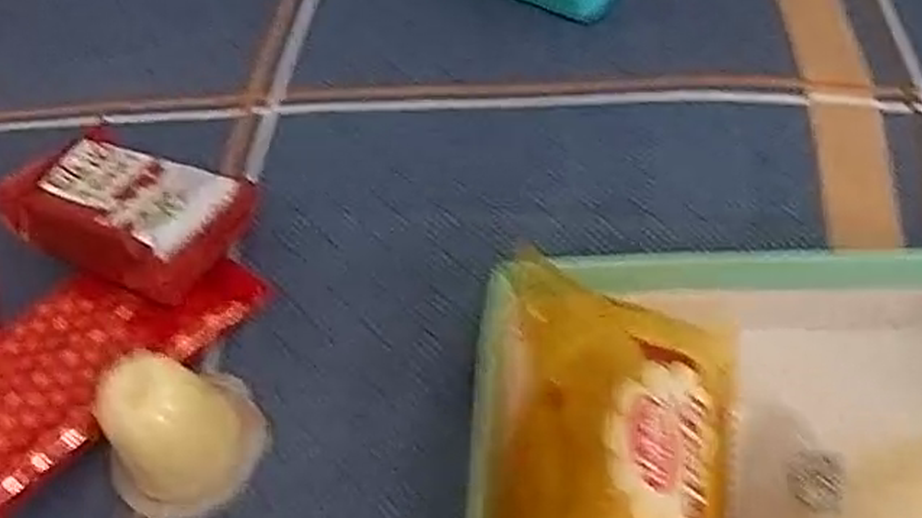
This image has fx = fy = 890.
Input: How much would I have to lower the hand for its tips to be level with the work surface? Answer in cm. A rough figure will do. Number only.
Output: 10
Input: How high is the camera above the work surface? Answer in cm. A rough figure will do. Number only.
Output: 22
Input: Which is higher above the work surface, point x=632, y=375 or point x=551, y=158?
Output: point x=632, y=375
